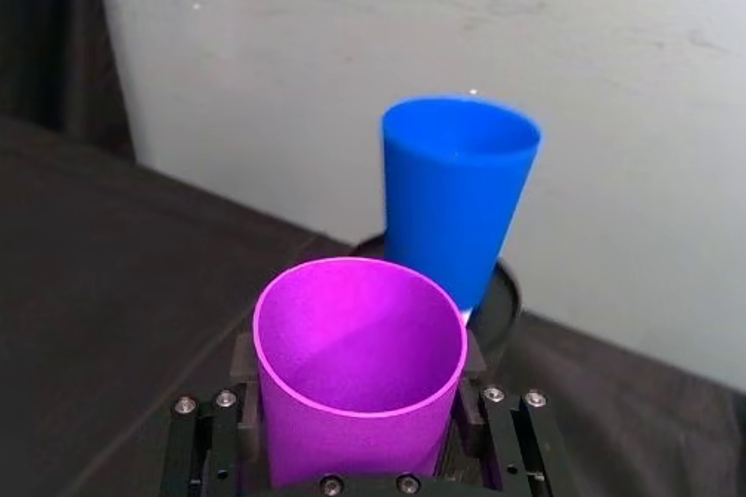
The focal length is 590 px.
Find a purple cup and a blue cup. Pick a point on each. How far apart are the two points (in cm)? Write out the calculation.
Purple cup: at (356, 368), depth ~ 16.7 cm
Blue cup: at (456, 193), depth ~ 21.5 cm
Difference across the image ~ 6.2 cm
Depth difference = 21.5 - 16.7 = 4.8 cm
Distance = sqrt(difference across the image**2 + depth difference**2) = sqrt(6.2**2 + 4.8**2) = 7.8 cm
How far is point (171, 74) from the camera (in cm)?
89.2
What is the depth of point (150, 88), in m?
0.933
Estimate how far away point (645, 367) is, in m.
0.352
